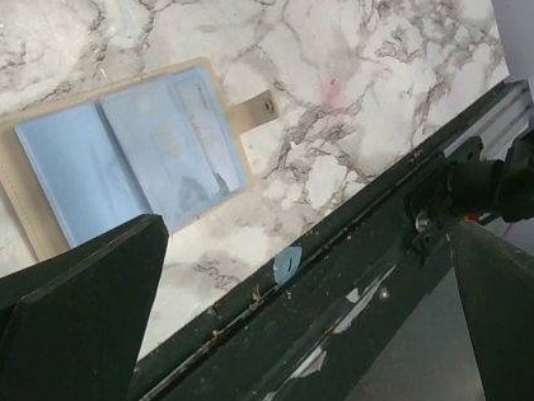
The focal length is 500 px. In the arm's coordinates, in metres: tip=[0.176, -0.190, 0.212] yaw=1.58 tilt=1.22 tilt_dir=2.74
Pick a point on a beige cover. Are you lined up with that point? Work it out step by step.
Beige cover: pixel (12, 167)
Where the gripper would land, going straight down: (60, 241)
Offset right in the image ≈ -0.029 m
Offset up in the image ≈ 0.039 m
Image right, in the arm's axes = (cos(yaw), sin(yaw)) = (cos(1.58), sin(1.58)) = (-0.009, 1.000)
Image up, in the arm's axes = (-sin(yaw), cos(yaw)) = (-1.000, -0.009)
Move = offset right × image right + offset up × image up = -0.029 × (-0.009, 1.000) + 0.039 × (-1.000, -0.009) = (-0.039, -0.029) m
Target = tip + move = (0.176, -0.190) + (-0.039, -0.029) = (0.137, -0.219) m
Length of the move = √((-0.039)² + (-0.029)²) = 0.049 m
Lined up (within 0.02 m)? 0.049 ≥ 0.02, so no
